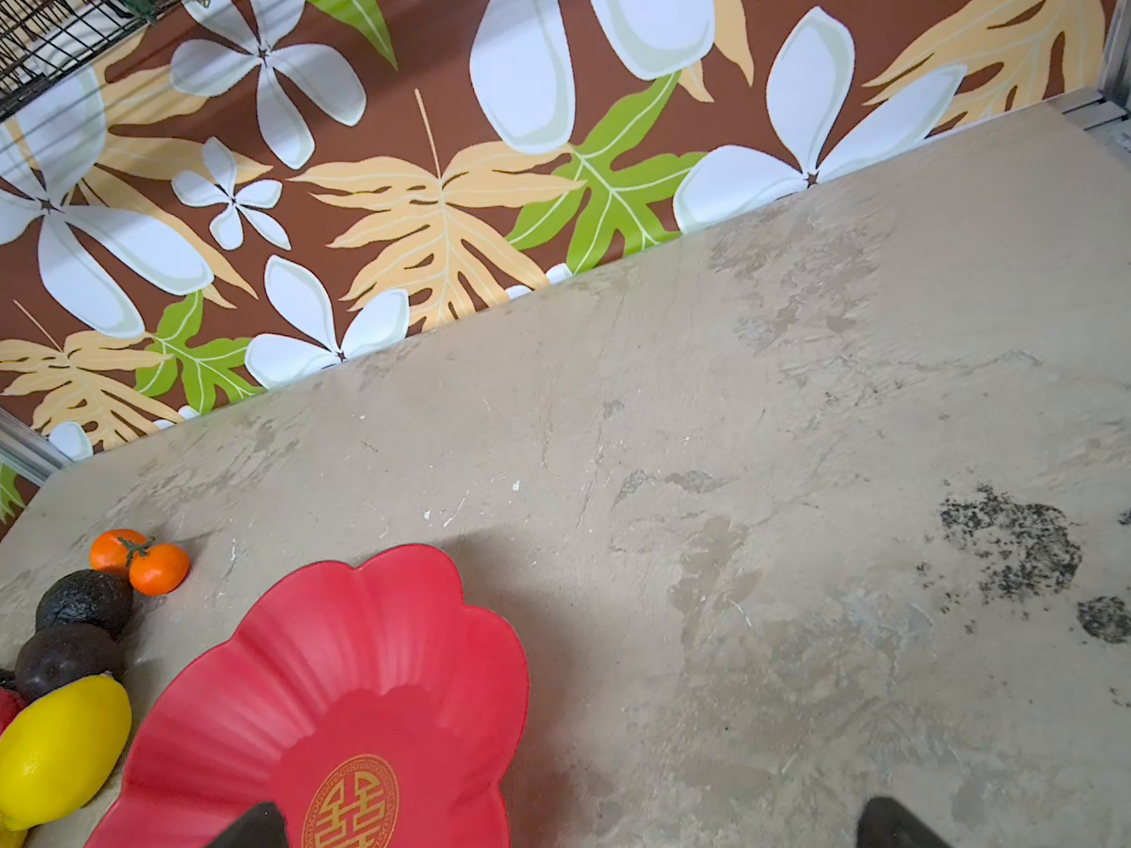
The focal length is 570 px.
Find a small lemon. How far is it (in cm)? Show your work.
Location: (61, 742)
Opposite edges: (33, 702), (89, 799)
Apparent size = √((89 - 33)² + (799 - 702)²) = 112 px
Actual size ≈ 6.8 cm
Distance from the camera = focal length × actual size / apparent size = 570 × 6.8 / 112 = 34.6 cm
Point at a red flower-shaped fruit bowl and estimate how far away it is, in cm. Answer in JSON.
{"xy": [350, 714], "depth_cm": 33.9}
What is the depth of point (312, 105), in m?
0.468
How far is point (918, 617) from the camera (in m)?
0.253
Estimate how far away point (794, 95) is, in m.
0.453
